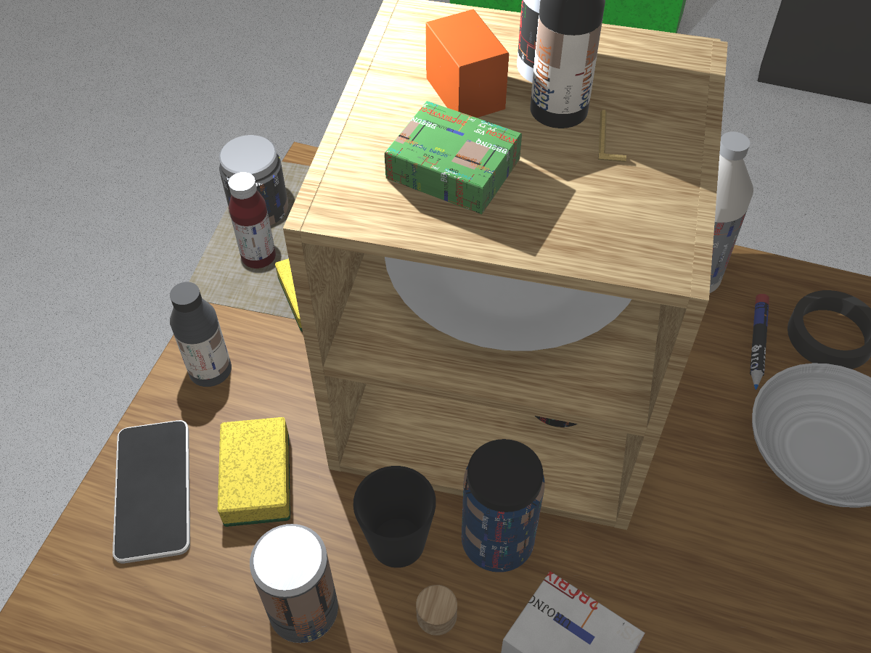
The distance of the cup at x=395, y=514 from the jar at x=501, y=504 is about 17.1 centimetres.
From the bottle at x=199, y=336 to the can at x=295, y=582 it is 30.9 centimetres.
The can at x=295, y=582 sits 80.6 centimetres from the camera.
